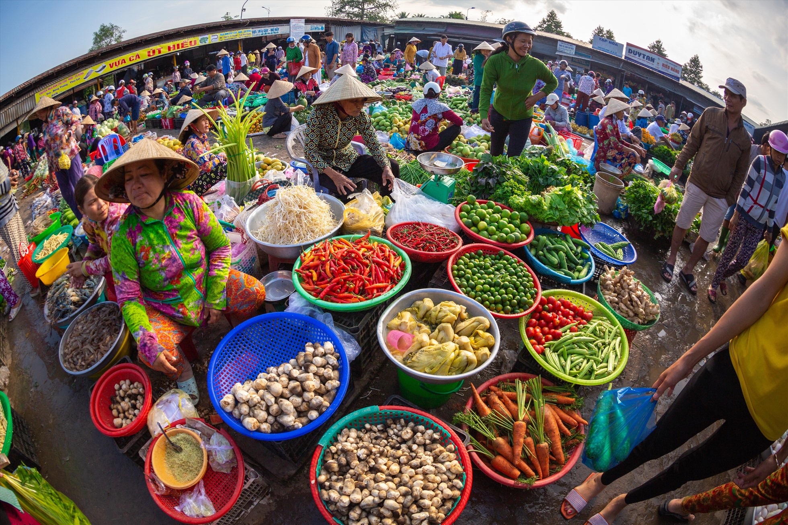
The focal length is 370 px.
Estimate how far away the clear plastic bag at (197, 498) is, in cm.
210.9
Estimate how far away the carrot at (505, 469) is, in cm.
230.5
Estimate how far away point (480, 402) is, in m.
2.561
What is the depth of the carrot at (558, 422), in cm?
257.2
